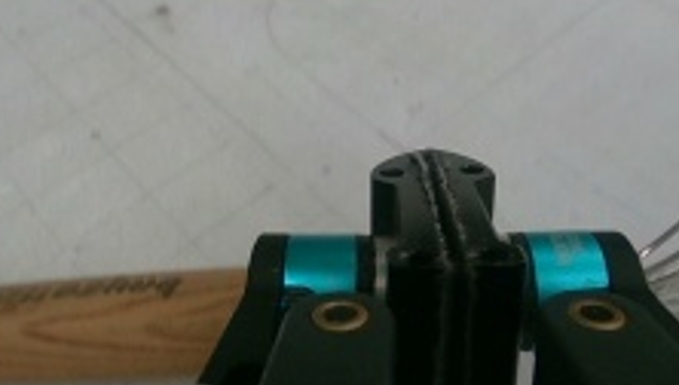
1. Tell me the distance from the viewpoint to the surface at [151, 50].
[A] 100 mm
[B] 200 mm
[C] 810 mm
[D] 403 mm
B
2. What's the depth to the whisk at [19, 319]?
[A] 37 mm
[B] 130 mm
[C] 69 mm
B
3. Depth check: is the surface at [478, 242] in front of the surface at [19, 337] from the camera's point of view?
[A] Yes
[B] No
A
